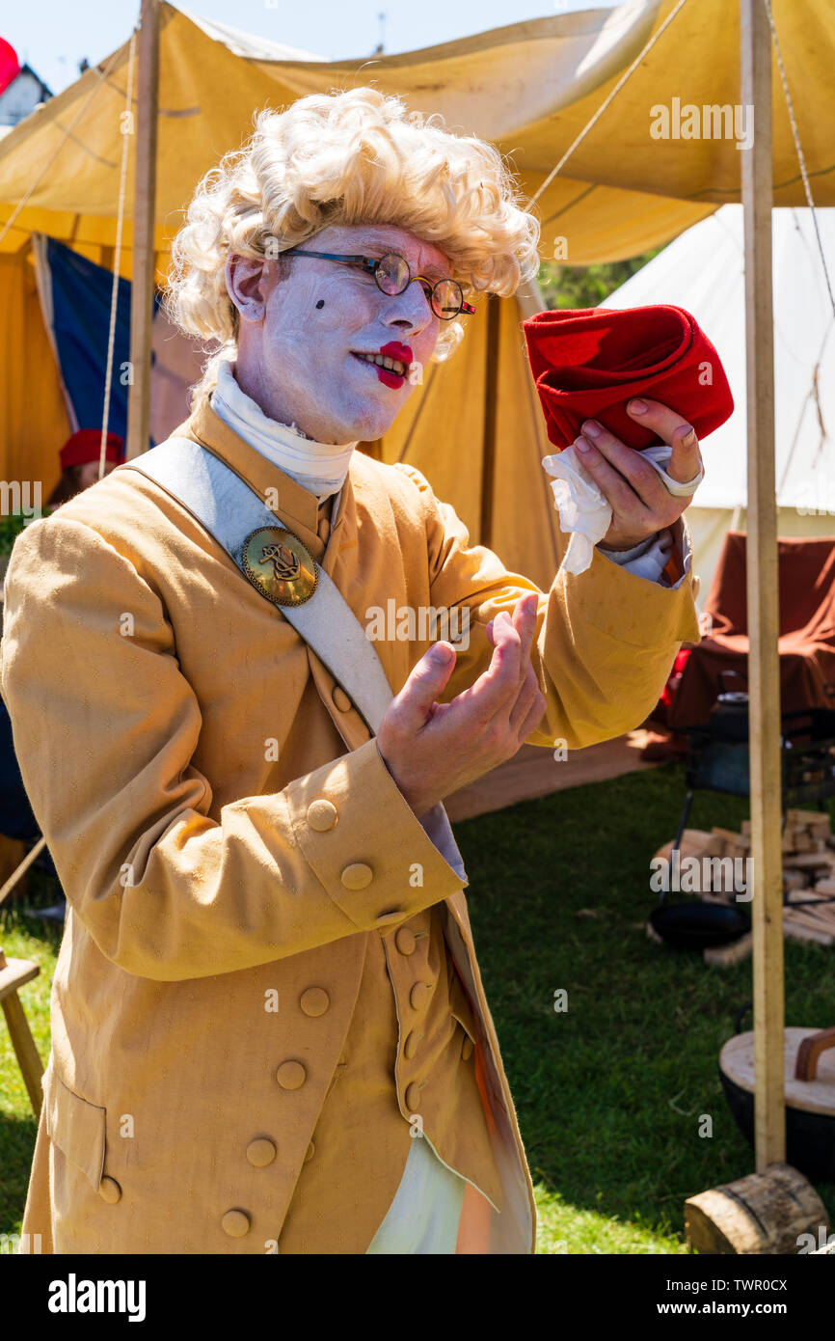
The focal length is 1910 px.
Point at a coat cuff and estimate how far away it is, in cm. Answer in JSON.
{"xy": [367, 841], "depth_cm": 129.5}
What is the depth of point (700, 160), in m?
3.641
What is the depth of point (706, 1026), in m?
3.401
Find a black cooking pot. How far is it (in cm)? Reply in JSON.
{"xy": [698, 924], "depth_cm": 391.1}
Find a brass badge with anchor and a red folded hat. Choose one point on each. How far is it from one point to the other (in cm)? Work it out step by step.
Brass badge with anchor: pixel (281, 564), depth: about 145.2 cm
Red folded hat: pixel (624, 369), depth: about 143.9 cm
Difference across the image: about 29.8 cm
Depth difference = 145.2 - 143.9 = 1.3 cm
Distance = sqrt(difference across the image^2 + depth difference^2) = sqrt(29.8^2 + 1.3^2) = 29.8 cm
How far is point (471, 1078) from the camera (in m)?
1.602
